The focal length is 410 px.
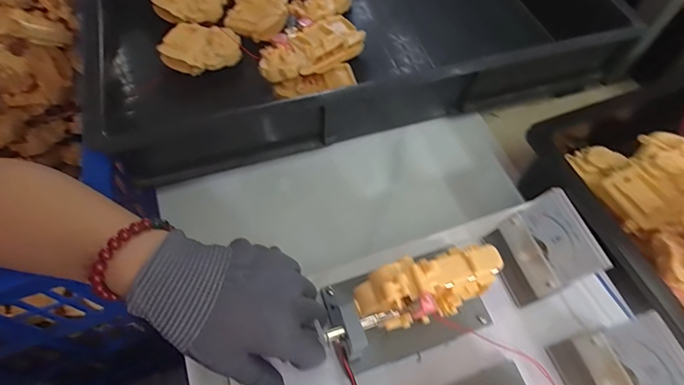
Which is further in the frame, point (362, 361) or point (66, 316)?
point (66, 316)

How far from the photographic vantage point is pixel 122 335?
0.553 m

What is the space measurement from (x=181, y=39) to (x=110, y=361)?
480mm

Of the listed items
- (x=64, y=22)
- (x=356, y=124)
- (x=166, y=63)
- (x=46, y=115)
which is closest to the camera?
(x=356, y=124)

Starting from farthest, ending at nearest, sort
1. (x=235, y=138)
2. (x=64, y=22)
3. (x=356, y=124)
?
(x=64, y=22) → (x=356, y=124) → (x=235, y=138)

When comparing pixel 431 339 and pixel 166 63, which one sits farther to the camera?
pixel 166 63

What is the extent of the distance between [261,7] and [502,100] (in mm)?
336

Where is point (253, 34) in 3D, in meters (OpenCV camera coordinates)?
(-0.117, -0.208, 0.543)

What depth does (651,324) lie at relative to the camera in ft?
0.857

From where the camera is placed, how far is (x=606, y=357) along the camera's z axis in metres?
0.279

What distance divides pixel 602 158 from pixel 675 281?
0.138 metres

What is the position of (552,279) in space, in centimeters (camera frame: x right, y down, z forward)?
(15.6, 6.4, 30.4)

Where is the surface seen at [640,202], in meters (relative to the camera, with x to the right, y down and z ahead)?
(0.286, 0.010, 0.393)

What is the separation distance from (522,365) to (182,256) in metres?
0.256

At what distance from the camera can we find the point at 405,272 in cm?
26.3

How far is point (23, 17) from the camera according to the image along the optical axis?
551mm

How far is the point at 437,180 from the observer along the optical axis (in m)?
0.471

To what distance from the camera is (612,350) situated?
10.90 inches

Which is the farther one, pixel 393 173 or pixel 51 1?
pixel 51 1

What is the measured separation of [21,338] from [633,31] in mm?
771

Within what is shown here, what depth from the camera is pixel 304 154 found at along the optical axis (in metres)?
0.466

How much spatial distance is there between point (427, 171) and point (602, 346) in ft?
0.807

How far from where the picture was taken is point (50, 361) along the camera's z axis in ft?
1.793
